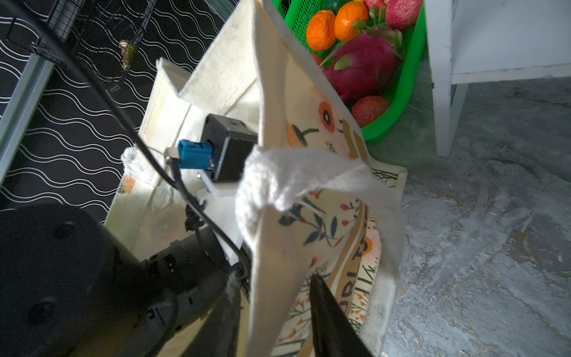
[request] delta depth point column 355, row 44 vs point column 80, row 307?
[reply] 21.4 centimeters
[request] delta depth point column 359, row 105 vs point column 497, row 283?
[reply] 8.6 centimeters
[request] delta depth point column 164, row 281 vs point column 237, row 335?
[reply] 5.9 centimeters
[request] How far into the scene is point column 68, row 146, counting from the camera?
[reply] 43.9 centimeters
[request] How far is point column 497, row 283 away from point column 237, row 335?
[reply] 28.4 centimeters
